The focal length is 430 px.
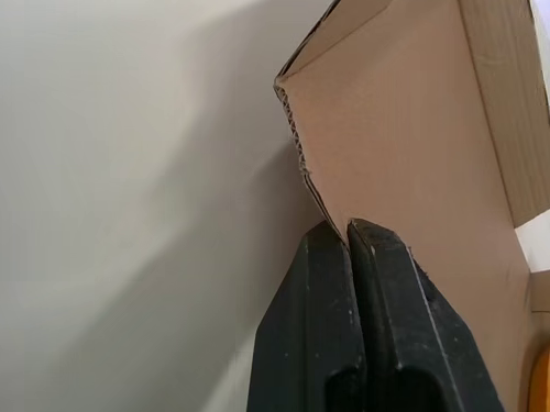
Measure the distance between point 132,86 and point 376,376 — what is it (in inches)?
3.01

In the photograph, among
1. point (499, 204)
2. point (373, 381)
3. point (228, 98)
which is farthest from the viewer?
point (499, 204)

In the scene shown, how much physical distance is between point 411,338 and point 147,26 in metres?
0.089

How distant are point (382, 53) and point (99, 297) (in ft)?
0.386

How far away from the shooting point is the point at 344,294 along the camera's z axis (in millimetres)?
66

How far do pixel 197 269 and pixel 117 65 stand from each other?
4.8cm

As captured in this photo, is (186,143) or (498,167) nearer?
(186,143)

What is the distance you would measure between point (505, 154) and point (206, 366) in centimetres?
23.3

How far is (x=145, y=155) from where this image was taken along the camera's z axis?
9.4 cm

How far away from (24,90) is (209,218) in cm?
4.3

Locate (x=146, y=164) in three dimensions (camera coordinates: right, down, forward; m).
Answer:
(-0.027, -0.009, 0.094)

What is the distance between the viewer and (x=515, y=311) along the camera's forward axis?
0.762 feet

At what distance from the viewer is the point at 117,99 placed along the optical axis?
0.305ft

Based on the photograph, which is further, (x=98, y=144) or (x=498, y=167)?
(x=498, y=167)

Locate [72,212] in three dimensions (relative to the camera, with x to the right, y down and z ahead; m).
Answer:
(-0.037, 0.001, 0.083)

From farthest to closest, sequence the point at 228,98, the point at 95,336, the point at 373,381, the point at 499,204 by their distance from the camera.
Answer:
the point at 499,204
the point at 228,98
the point at 95,336
the point at 373,381

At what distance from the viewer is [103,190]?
0.087 meters

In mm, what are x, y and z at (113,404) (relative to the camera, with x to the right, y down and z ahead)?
(-28, 35, 80)

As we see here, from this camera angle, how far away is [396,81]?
0.153m

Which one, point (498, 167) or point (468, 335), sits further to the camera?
point (498, 167)

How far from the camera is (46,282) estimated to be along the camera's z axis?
78 millimetres

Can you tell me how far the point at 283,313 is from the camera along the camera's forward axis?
6.6 cm

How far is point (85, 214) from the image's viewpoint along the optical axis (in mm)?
84
